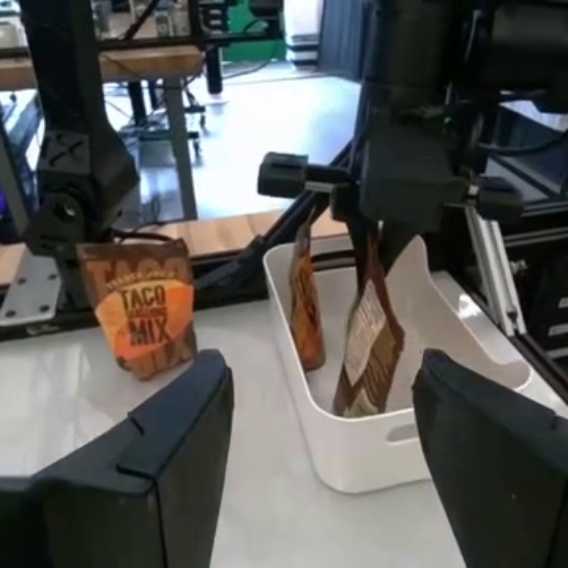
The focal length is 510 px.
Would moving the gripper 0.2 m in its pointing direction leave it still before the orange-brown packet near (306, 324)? Yes
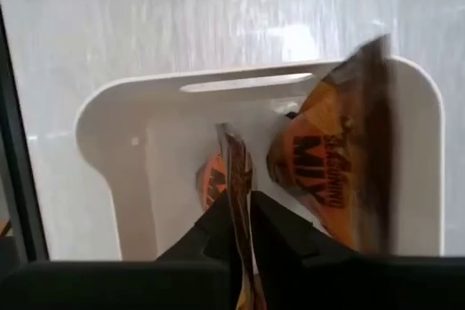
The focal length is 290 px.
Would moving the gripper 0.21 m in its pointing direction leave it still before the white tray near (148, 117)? No
